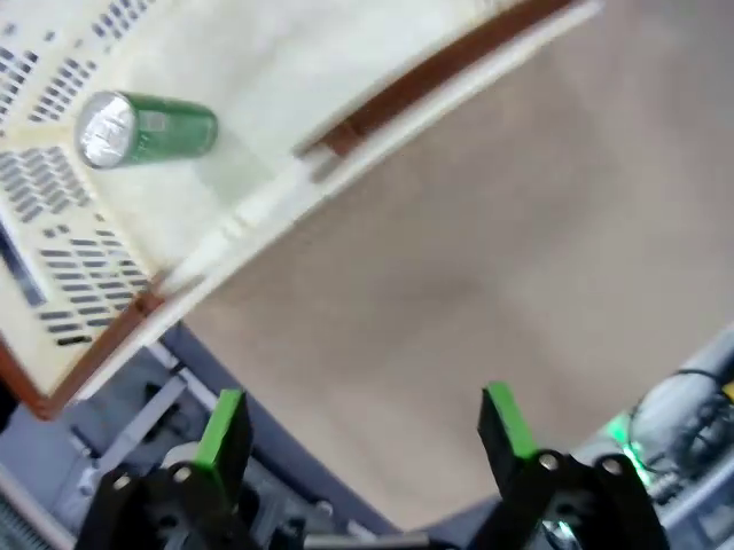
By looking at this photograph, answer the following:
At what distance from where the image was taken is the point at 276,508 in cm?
136.4

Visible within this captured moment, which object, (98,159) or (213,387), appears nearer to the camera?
(98,159)

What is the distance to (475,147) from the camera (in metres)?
0.319

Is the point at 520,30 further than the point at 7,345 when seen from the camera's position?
No

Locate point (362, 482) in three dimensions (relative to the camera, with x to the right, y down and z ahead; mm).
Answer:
(-3, 226, 432)

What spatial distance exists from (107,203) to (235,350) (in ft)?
0.648

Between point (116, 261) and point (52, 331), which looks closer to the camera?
point (52, 331)

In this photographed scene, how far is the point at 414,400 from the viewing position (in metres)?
0.392

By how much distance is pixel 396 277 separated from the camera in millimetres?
357

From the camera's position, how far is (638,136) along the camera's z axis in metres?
0.298

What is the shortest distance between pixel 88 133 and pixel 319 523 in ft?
5.324

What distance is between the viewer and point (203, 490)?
0.283 feet

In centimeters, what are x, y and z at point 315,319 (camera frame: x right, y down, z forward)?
(-4.5, 3.4, 37.6)

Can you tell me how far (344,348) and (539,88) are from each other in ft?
0.945

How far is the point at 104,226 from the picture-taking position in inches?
13.19

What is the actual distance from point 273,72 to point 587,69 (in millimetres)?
268

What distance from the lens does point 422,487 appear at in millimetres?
427

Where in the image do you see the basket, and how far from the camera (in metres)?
(288, 80), 0.314 metres
